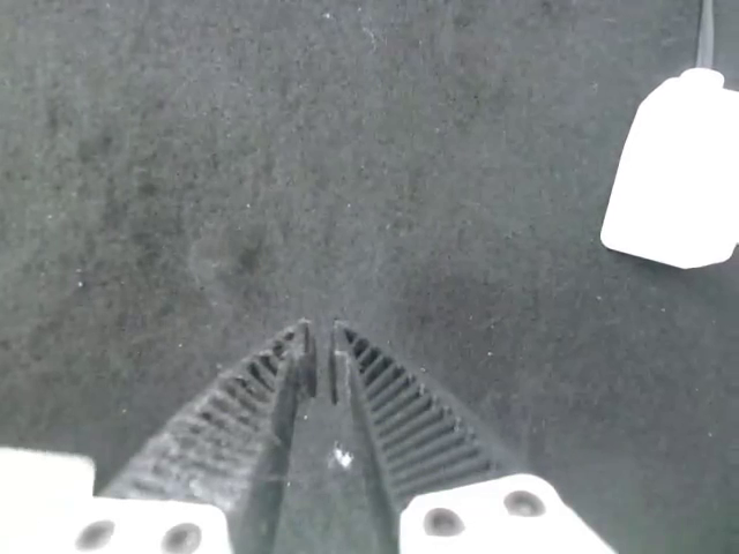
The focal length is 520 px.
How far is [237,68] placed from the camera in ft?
0.55

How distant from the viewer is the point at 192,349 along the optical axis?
16.1 centimetres

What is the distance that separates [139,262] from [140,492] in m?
0.09

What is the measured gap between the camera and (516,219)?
15.9 cm

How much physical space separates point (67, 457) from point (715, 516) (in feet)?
0.62

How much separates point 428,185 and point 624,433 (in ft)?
0.30

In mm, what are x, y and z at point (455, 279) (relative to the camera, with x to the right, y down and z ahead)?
(28, 3, 159)

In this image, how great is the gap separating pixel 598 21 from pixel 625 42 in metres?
0.01

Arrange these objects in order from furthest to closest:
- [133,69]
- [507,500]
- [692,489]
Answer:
[133,69] > [692,489] > [507,500]

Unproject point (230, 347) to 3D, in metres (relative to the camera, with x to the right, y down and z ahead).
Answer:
(-0.041, 0.024, 0.160)

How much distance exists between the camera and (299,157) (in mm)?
165

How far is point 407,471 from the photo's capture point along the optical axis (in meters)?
0.09

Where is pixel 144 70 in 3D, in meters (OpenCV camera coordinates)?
(-0.070, -0.064, 0.170)

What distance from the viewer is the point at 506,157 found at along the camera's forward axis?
0.16 metres

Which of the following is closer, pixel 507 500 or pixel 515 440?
pixel 507 500

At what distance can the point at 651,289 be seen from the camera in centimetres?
15.5

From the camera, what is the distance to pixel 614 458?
0.15m

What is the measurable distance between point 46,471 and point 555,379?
155mm

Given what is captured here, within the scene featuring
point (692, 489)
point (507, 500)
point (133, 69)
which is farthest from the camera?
point (133, 69)

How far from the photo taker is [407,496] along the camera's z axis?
3.36 inches

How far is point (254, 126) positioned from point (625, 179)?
0.12m

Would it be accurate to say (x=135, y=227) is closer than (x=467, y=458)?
No

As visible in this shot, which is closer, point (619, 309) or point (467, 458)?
point (467, 458)
